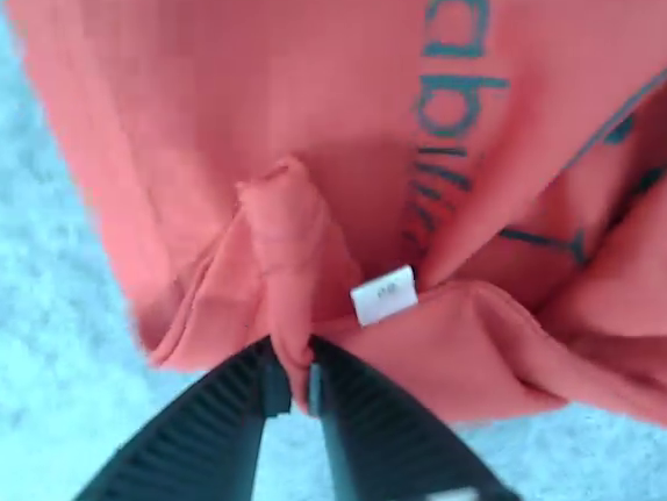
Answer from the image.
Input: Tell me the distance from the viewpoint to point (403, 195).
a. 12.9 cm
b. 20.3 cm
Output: a
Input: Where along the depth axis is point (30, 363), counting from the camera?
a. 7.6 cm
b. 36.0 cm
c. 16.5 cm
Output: c
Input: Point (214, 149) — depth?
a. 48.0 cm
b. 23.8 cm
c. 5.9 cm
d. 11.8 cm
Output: d
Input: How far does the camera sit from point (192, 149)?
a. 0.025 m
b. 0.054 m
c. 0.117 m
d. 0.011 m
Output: c
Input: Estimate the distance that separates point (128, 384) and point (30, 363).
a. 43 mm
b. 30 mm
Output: b
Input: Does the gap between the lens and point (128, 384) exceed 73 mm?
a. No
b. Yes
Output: b
